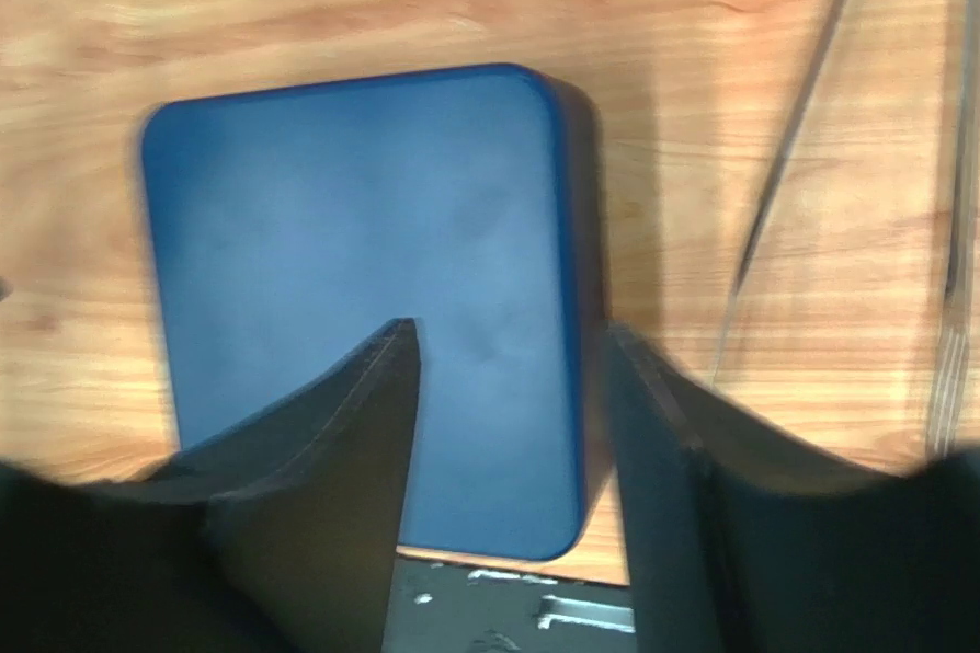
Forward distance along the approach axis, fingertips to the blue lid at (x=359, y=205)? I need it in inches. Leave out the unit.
4.0
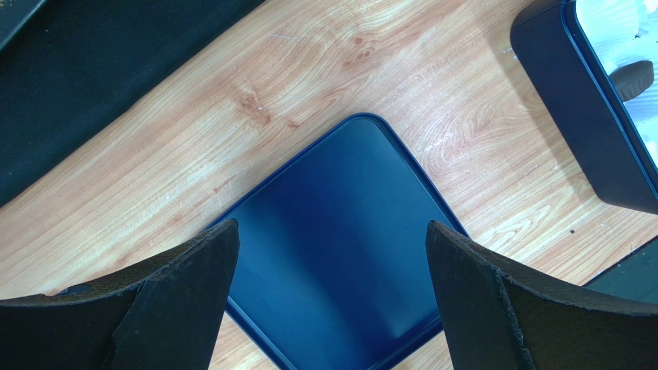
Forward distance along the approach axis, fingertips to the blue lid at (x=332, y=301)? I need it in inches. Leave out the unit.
0.9
